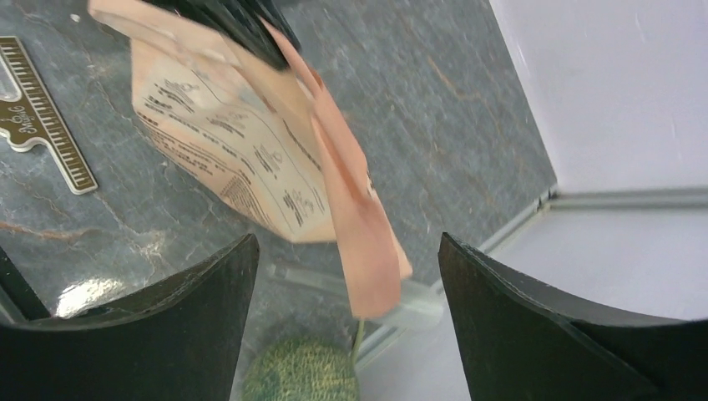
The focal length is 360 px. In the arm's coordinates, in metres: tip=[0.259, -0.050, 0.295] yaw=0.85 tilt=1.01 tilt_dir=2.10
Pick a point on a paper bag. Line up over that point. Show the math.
Paper bag: pixel (244, 121)
Where the gripper would land: (332, 241)
Gap right in the picture ≈ -0.017 m
Gap up in the picture ≈ 0.085 m
Picture right, in the arm's axes = (cos(yaw), sin(yaw)) = (cos(0.85), sin(0.85)) = (0.660, 0.751)
Picture up, in the arm's axes = (-sin(yaw), cos(yaw)) = (-0.751, 0.660)
Move = gap right × picture right + gap up × picture up = -0.017 × (0.660, 0.751) + 0.085 × (-0.751, 0.660) = (-0.075, 0.043) m
Goal = tip + move = (0.259, -0.050) + (-0.075, 0.043) = (0.184, -0.007) m
Length of the move = √((-0.075)² + 0.043²) = 0.086 m
Lined up before moving (within 0.02 m)? 0.086 ≥ 0.02, so no
